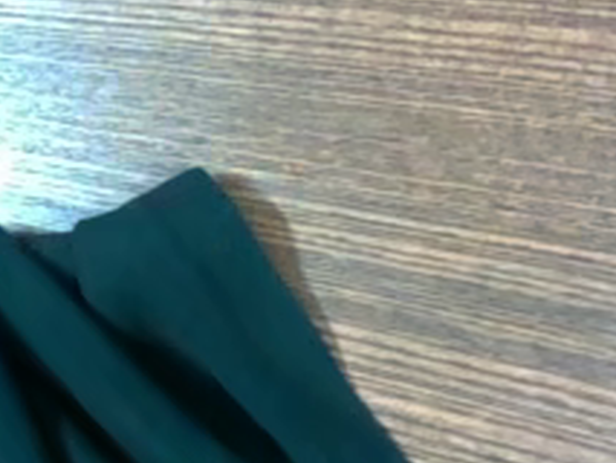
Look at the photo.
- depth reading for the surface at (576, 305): 20 cm
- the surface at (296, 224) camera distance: 21 cm
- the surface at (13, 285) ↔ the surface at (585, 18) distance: 13 cm
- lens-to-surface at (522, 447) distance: 20 cm
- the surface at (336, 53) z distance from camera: 21 cm
